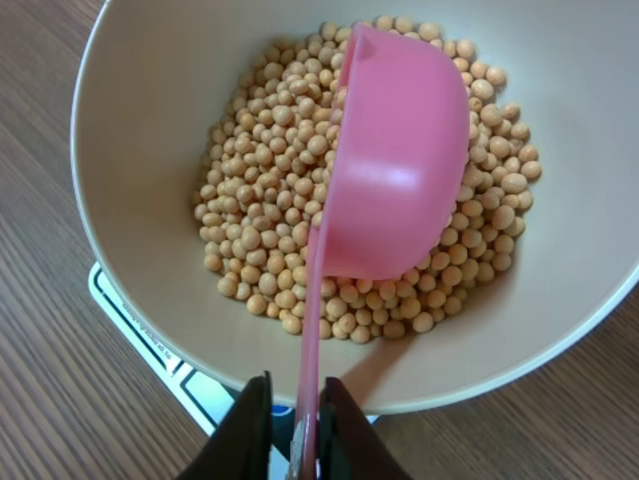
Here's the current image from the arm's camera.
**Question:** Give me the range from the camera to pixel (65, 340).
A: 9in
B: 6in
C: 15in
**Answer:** A

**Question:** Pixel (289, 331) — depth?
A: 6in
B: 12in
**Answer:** A

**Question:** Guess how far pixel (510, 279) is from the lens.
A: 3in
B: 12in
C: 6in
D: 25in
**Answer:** C

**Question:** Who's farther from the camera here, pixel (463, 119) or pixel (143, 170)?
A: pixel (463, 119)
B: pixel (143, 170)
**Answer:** B

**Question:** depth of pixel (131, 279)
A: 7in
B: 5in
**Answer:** B

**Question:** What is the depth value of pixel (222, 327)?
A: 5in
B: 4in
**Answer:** A

